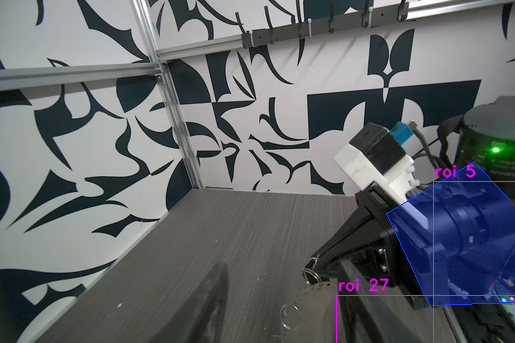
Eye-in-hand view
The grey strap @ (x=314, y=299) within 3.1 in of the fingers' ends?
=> no
